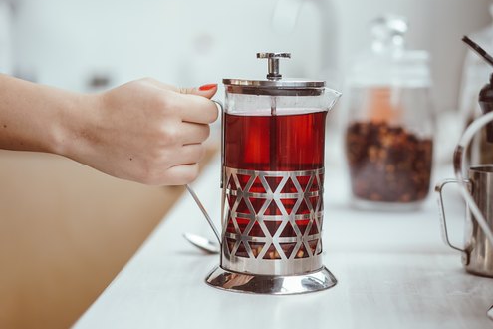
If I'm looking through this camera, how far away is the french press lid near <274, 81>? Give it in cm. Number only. 98.2
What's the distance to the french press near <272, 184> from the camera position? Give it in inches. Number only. 39.5
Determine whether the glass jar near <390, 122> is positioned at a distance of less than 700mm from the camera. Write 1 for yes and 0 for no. 0
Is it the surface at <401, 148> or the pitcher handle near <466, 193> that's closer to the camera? pitcher handle near <466, 193>
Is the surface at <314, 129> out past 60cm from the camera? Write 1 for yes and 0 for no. 1
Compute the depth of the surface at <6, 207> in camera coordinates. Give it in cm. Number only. 178.8
